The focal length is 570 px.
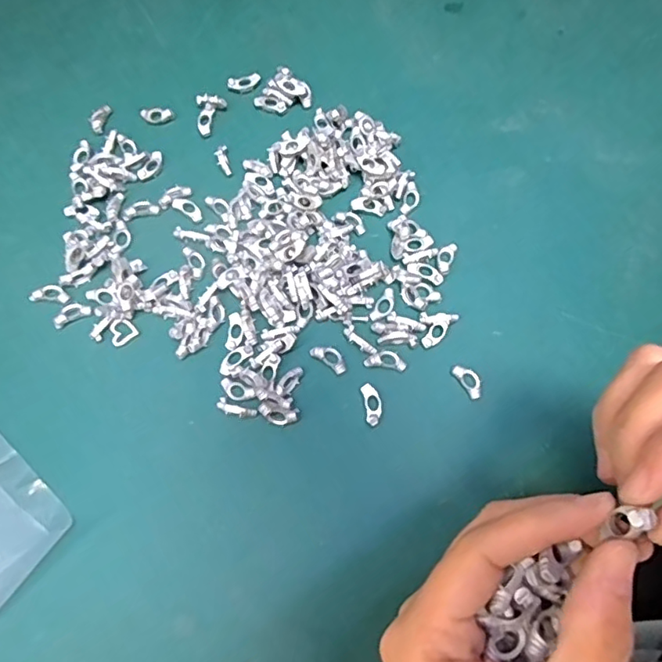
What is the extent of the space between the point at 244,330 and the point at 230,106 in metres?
0.154

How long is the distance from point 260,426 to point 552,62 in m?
0.304

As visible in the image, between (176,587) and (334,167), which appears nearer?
(176,587)

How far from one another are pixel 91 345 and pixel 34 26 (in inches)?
9.36

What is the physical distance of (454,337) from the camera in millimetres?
308

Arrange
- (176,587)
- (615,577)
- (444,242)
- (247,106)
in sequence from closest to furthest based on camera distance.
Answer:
(615,577) → (176,587) → (444,242) → (247,106)

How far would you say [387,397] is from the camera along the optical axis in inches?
11.82

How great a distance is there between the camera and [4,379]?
12.08 inches

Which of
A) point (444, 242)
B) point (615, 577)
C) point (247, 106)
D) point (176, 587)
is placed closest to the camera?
point (615, 577)

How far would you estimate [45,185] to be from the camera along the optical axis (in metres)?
0.345

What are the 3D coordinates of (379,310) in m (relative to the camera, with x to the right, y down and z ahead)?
(0.027, -0.012, 0.315)

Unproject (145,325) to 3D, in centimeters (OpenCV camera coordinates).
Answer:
(-10.3, -0.3, 31.5)

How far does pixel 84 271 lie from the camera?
321mm

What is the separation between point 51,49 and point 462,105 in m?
0.276

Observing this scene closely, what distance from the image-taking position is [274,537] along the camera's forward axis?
0.283 metres

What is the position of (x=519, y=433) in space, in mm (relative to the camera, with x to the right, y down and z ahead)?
(97, 53, 290)

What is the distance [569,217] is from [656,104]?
106 millimetres

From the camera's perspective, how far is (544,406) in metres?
0.293

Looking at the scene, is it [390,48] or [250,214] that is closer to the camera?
[250,214]

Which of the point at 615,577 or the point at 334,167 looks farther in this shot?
the point at 334,167

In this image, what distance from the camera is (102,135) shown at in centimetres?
35.4

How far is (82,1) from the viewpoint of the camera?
393mm

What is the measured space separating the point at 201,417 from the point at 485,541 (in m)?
0.173
